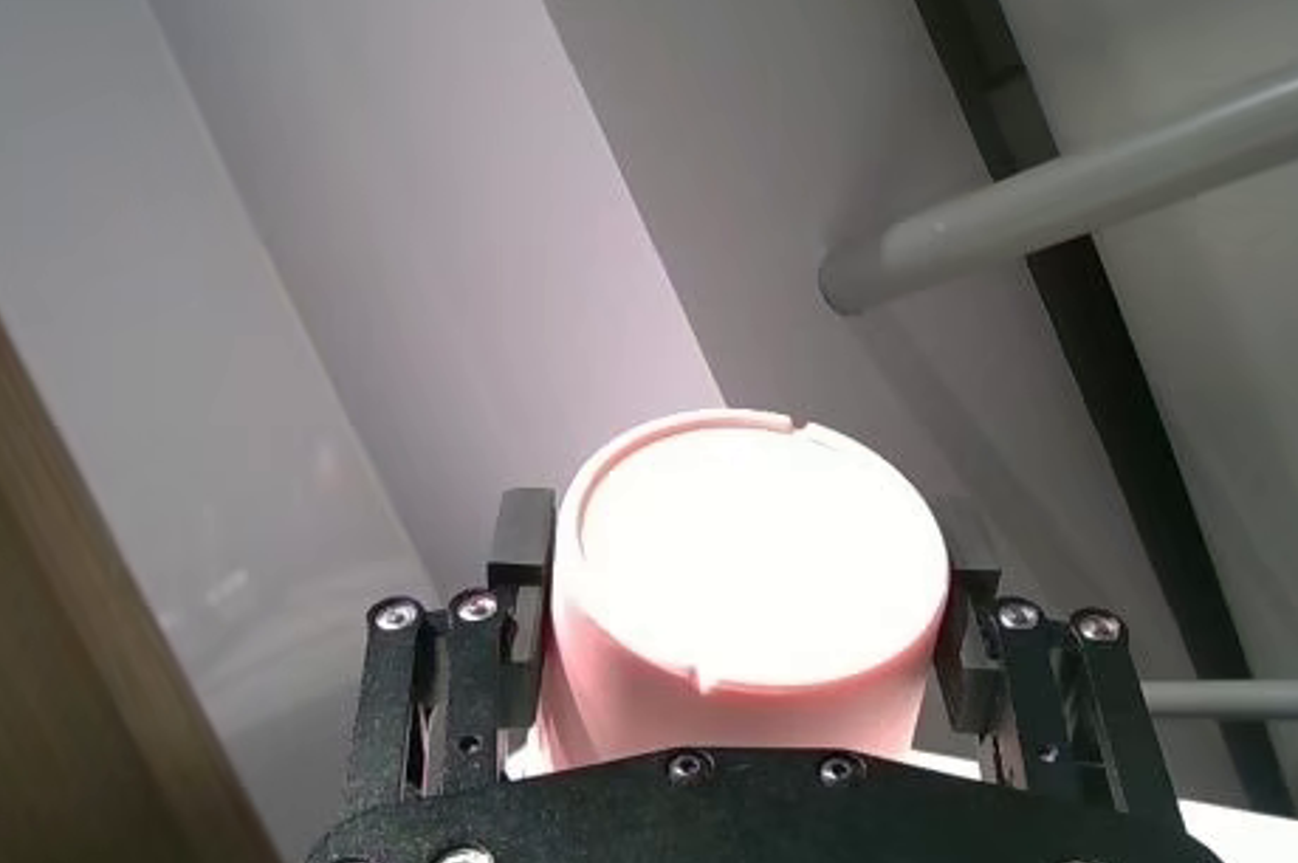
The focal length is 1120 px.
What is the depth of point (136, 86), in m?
1.02
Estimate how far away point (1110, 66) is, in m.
0.81
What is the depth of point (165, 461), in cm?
98.4
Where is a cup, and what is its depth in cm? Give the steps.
Location: (749, 551)
Endpoints: (551, 588), (949, 588)
Span in pixels = 949 - 551 = 398 px
True span ≈ 5.4 cm
Depth = focal length * true span / span in pixels = 1120 * 5.4 / 398 = 15.2 cm
